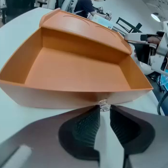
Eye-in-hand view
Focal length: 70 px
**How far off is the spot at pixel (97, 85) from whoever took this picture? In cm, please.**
From the viewpoint of this photo, the spot at pixel (97, 85) is 15.8 cm away.

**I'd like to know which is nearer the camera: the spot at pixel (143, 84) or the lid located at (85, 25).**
Between the lid located at (85, 25) and the spot at pixel (143, 84), the nearer to the camera turns out to be the spot at pixel (143, 84).

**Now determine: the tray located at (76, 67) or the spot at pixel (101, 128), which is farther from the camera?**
Between the tray located at (76, 67) and the spot at pixel (101, 128), the more distant from the lens is the tray located at (76, 67).

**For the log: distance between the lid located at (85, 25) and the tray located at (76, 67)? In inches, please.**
The vector from the lid located at (85, 25) to the tray located at (76, 67) has a length of 5.0 in.

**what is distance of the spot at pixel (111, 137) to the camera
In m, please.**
Relative to the camera, the spot at pixel (111, 137) sits at a depth of 0.115 m.

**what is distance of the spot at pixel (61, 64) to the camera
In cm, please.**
Looking through the camera, the spot at pixel (61, 64) is about 15.4 cm away.

